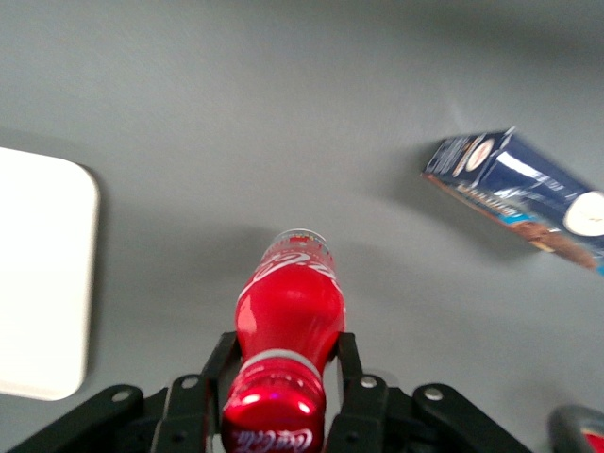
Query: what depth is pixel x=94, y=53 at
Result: 34.3 centimeters
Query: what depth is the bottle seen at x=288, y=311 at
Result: 15.0 centimeters
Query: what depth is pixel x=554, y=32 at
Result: 33.9 centimeters
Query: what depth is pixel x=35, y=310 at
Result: 39.0 centimeters
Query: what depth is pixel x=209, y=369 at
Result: 12.1 centimeters
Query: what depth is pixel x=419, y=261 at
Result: 38.1 centimeters
